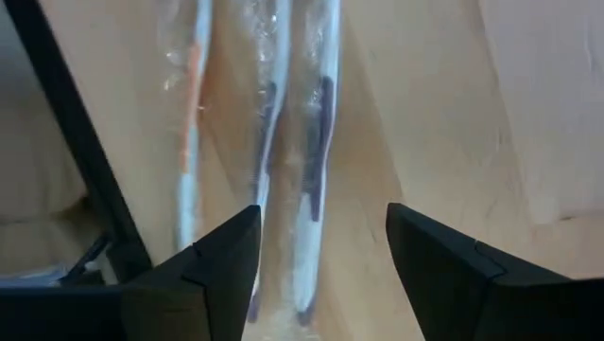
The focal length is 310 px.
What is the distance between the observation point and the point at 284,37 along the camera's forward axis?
12.5 cm

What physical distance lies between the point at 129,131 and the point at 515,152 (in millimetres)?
176

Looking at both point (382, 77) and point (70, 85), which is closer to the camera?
point (382, 77)

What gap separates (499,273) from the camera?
62 mm

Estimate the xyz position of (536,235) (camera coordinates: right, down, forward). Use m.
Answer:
(0.097, 0.027, 0.127)

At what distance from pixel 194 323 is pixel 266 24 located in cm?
11.3

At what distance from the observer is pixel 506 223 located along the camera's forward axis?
12.8 centimetres

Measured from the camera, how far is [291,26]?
12.4cm

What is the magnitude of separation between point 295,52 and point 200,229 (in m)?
0.097

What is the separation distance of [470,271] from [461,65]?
85mm

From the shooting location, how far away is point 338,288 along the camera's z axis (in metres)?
0.149

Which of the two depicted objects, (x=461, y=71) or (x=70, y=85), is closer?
(x=461, y=71)

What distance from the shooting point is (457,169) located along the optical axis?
12.7 centimetres

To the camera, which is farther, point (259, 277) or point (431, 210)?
point (259, 277)

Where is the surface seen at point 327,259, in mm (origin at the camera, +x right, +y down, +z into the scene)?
(12, 42, 145)

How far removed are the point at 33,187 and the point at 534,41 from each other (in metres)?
0.262

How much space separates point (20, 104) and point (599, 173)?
27.7cm

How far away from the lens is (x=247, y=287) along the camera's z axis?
0.086m

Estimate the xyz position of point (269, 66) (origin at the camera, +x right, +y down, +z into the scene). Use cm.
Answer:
(-1.4, -4.4, 13.0)

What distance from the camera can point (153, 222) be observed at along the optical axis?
0.539ft

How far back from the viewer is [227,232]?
0.262 ft

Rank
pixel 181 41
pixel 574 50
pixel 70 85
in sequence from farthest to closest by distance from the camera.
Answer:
1. pixel 70 85
2. pixel 181 41
3. pixel 574 50

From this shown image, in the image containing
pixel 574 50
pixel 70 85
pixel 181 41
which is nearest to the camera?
pixel 574 50
